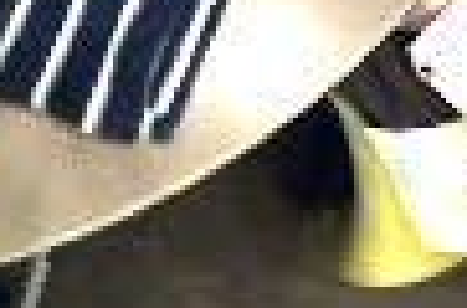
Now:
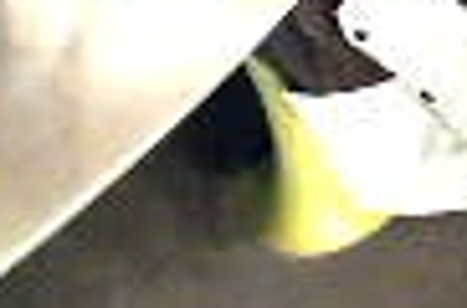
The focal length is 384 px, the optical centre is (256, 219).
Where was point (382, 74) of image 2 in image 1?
[448, 112]
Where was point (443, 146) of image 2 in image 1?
out of view
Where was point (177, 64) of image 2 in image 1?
[279, 93]
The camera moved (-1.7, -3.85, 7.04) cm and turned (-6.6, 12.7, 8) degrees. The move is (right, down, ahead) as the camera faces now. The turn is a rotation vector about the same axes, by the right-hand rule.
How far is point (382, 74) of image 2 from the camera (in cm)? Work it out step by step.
Same point in image 1: (448, 112)
Lens distortion: too large to triangulate
Depth by eye: about 39.1 cm
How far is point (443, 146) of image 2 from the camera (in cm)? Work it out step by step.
Same point in image 1: out of view, so can't triangulate
Depth by eye: about 43.5 cm
